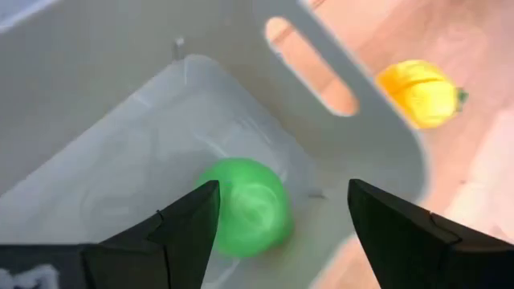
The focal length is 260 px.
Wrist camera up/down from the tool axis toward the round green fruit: down
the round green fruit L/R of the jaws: left
